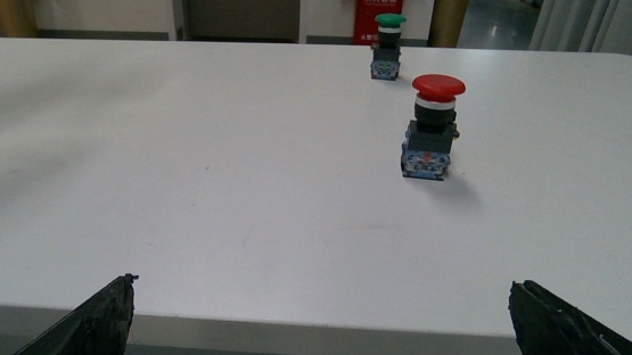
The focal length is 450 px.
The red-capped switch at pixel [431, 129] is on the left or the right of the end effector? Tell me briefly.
Right, I think.
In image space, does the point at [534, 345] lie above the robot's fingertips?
No.
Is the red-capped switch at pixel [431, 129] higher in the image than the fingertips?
Yes.
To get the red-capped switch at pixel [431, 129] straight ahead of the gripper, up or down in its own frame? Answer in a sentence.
It's down in the gripper's frame.
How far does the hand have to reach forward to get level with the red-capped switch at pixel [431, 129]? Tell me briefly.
Looks like 25.0 centimetres.
